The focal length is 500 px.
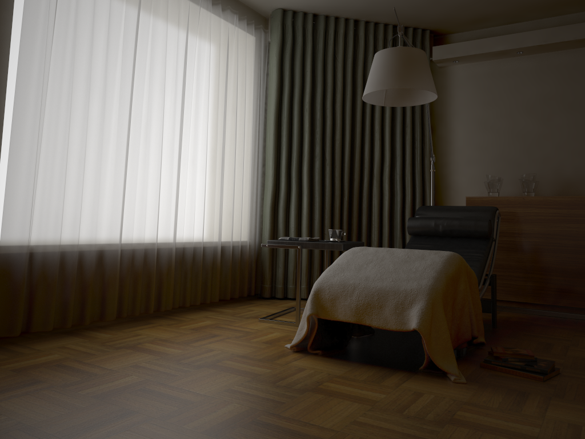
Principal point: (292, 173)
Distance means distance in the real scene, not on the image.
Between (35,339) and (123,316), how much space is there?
535 mm

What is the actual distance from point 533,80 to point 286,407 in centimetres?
377

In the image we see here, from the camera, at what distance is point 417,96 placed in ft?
10.6

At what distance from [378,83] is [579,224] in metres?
2.01

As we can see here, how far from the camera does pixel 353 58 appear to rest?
4583 millimetres

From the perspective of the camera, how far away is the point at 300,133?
433 centimetres

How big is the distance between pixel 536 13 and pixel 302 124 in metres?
2.20

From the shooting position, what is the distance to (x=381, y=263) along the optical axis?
2.53 meters

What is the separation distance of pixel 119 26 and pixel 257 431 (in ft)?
8.11

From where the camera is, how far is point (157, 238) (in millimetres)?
3237

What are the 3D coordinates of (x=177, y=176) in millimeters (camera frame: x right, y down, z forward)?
(-779, 19, 3434)

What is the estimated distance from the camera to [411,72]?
9.48 ft

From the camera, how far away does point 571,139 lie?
4.19 metres

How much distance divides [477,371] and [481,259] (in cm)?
109

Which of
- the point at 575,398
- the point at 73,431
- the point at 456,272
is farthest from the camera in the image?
the point at 456,272

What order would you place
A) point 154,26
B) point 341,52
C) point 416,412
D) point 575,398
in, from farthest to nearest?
1. point 341,52
2. point 154,26
3. point 575,398
4. point 416,412

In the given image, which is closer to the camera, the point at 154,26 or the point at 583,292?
the point at 154,26

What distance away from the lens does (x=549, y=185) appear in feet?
13.9

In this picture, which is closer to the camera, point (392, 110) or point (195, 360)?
point (195, 360)

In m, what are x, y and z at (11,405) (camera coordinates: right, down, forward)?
(-0.93, 0.77, 1.68)

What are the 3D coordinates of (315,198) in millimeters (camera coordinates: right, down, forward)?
(197, 209, 4295)

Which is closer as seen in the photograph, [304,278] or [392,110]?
[304,278]

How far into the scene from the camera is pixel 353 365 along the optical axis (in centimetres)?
228
